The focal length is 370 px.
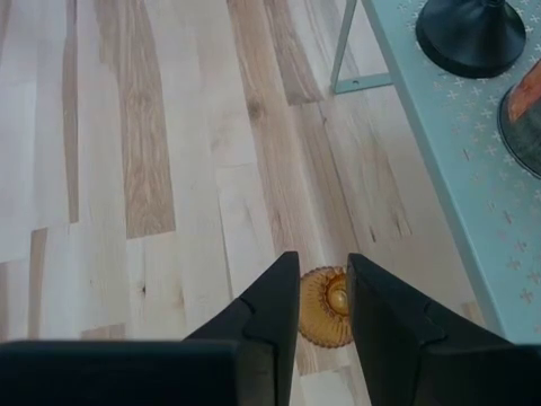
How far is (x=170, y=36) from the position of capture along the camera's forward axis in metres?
0.431

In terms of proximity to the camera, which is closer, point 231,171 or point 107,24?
point 231,171

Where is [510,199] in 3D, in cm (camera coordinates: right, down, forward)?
(13.0, -0.2, 19.1)

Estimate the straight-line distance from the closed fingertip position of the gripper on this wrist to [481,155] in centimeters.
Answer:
14.6

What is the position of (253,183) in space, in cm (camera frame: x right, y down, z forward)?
(-1.7, -1.9, 36.4)

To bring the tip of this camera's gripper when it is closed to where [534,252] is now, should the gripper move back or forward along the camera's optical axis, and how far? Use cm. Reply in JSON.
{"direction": "forward", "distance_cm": 7.2}

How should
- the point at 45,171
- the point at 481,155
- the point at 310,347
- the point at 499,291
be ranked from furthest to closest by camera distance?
the point at 45,171 > the point at 310,347 > the point at 481,155 > the point at 499,291

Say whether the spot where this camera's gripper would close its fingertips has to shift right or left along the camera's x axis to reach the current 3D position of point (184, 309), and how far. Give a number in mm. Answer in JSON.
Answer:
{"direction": "left", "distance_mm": 91}

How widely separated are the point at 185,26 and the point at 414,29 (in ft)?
0.974

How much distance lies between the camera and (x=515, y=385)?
0.119ft

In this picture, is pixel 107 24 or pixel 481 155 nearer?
pixel 481 155

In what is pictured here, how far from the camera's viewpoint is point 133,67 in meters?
0.417

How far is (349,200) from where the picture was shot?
0.355 meters

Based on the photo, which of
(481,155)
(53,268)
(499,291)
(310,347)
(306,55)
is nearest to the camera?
(499,291)

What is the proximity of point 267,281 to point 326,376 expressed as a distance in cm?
25.5

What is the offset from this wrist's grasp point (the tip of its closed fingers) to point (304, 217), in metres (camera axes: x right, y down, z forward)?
(0.017, -0.006, 0.242)

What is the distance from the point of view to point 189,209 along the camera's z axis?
1.167 ft

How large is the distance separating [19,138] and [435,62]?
1.305 ft

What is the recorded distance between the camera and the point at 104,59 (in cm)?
42.2

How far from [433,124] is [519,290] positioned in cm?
9.9

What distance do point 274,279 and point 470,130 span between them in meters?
0.178

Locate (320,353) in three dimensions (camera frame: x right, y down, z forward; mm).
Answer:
(43, 128, 307)

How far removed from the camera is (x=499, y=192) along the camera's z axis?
19.2 cm

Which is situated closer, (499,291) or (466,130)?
(499,291)

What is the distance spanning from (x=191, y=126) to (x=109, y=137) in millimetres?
84

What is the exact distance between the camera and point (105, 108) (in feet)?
1.307

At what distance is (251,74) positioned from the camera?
41.0cm
